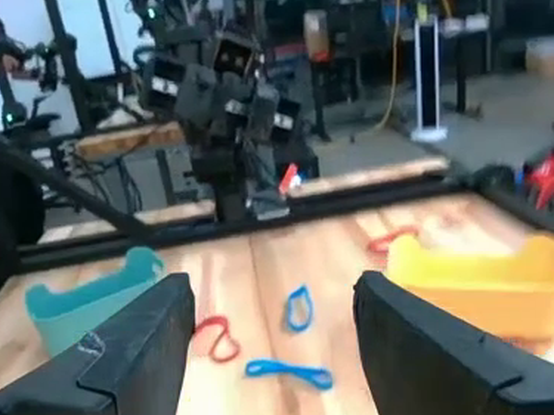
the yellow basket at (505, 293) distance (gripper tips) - 36.6 centimetres.
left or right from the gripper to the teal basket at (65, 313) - Left.
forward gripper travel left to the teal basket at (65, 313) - 32.4 centimetres.
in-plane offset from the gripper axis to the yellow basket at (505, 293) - 21.5 centimetres right, 14.7 centimetres down.
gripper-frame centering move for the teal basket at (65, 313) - 18.4 centimetres left, 21.0 centimetres down.
